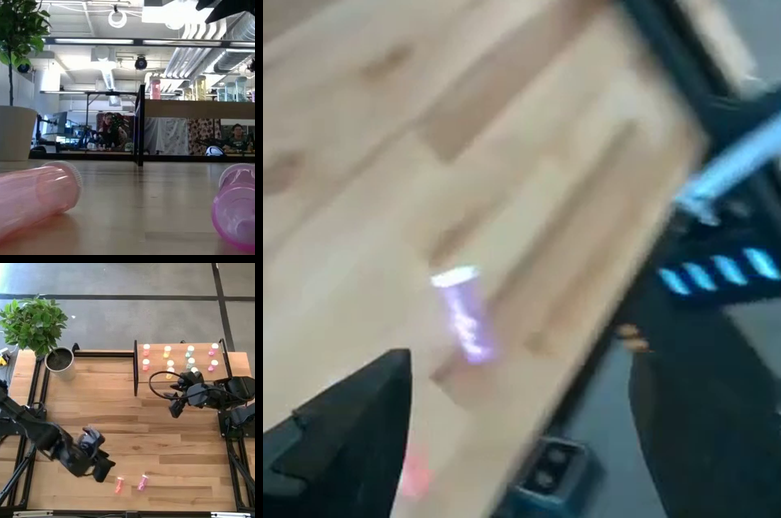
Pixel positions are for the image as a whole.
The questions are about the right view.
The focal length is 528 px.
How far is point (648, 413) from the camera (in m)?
0.098
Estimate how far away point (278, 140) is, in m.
0.322
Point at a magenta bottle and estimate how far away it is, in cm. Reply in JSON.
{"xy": [467, 313], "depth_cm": 37.2}
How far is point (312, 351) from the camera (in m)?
0.313
